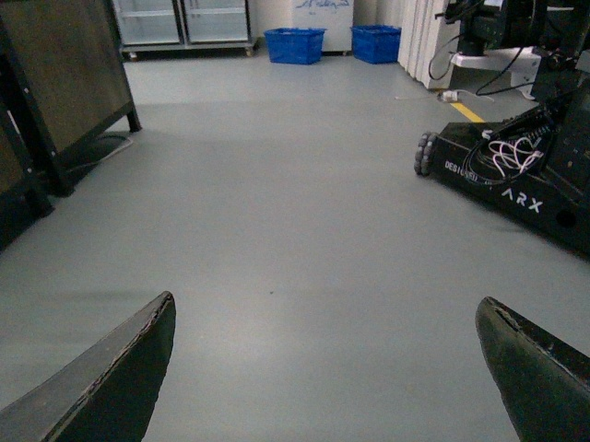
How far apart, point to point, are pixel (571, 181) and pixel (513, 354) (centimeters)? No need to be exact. 99cm
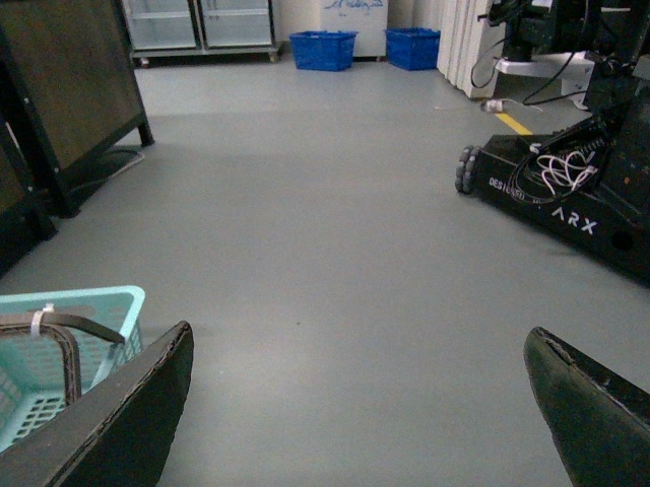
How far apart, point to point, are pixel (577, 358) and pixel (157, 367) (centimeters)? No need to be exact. 9cm
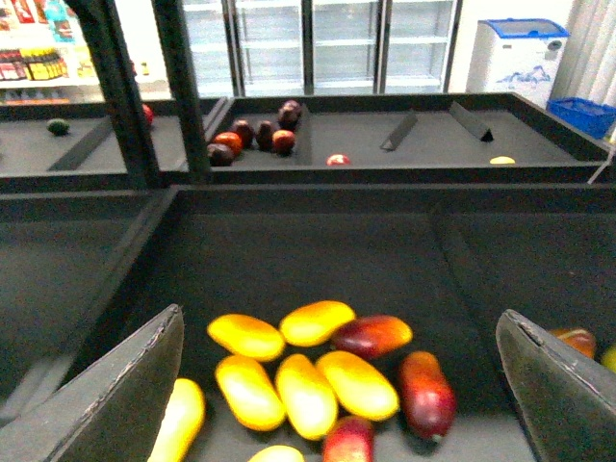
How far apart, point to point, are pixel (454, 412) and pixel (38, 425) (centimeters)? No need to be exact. 54cm
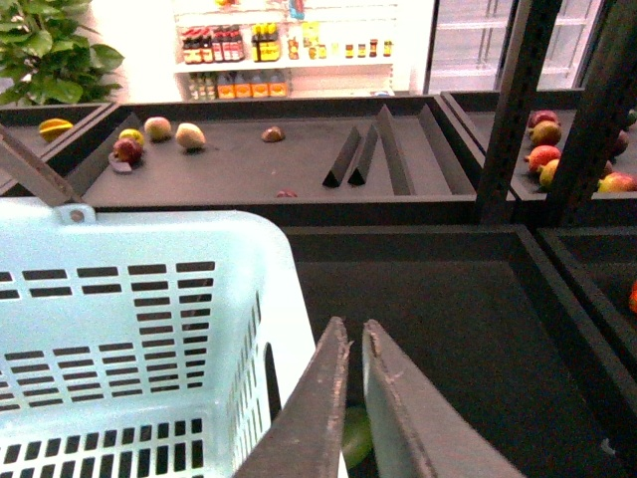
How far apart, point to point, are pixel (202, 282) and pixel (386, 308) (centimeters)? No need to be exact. 46cm
